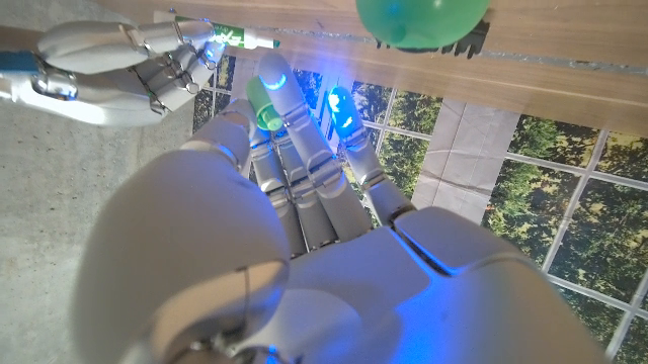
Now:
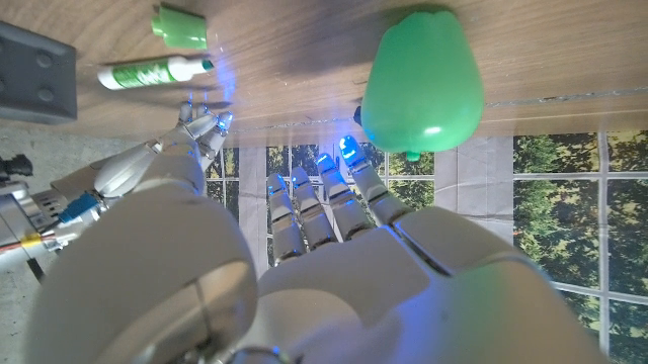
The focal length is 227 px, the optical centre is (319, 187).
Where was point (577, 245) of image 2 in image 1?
[538, 230]
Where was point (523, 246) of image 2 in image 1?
[491, 221]
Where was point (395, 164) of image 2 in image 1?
[396, 115]
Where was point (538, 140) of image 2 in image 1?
[543, 123]
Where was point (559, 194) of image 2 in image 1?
[540, 181]
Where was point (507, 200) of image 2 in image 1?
[491, 176]
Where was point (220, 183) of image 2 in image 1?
[210, 93]
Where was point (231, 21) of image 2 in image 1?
out of view
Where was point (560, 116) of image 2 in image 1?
[578, 95]
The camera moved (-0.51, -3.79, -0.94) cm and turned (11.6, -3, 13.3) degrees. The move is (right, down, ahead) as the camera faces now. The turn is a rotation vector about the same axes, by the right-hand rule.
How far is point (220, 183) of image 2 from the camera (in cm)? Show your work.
Match in image 1: (210, 93)
Lens distortion: small, but non-square pixels can throw off triangulation
Depth ≈ 97.6 cm
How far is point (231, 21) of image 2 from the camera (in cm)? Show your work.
Match in image 1: out of view, so can't triangulate
Depth ≈ 14.0 cm
